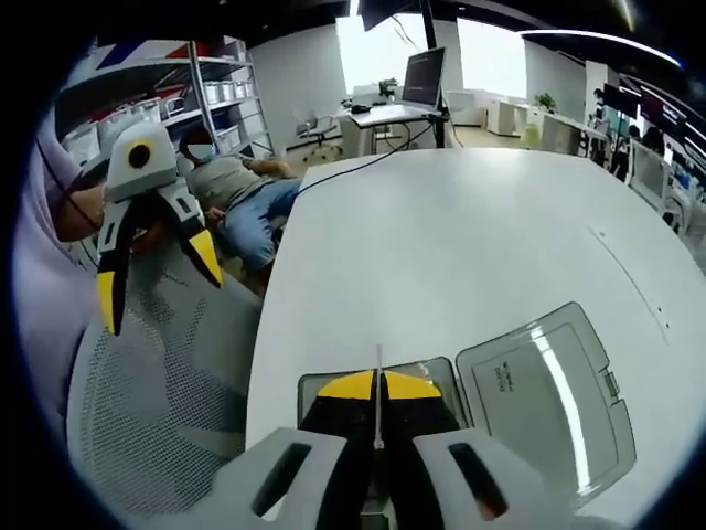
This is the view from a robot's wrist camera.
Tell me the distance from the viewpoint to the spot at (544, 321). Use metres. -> 0.147 m.
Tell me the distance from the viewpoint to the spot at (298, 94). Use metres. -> 3.309 m.
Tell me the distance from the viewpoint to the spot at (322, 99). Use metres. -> 3.432 m.
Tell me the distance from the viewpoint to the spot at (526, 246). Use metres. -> 0.293 m.
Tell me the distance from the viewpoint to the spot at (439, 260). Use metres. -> 0.297 m.
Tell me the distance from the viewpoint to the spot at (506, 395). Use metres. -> 0.131 m.
